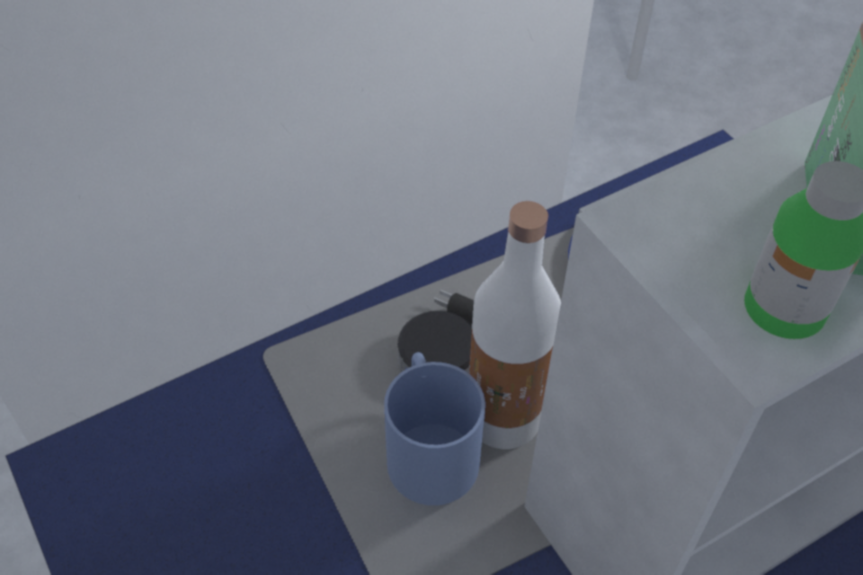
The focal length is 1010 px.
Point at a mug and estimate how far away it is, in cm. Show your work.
Pixel: (433, 419)
Opposite edges: (425, 504), (438, 362)
Span in the image = sqrt((438 - 425)**2 + (504 - 362)**2) = 143 px
Real span ~ 13.8 cm
Depth = focal length * real span / span in the image = 1010 * 13.8 / 143 = 97.5 cm
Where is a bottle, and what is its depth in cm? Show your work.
Pixel: (809, 253)
Opposite edges: (769, 231), (854, 266)
Span in the image = sqrt((854 - 769)**2 + (266 - 231)**2) = 92 px
Real span ~ 4.7 cm
Depth = focal length * real span / span in the image = 1010 * 4.7 / 92 = 51.6 cm
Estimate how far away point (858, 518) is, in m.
0.962
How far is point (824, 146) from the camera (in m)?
0.631
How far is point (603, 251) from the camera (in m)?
0.632
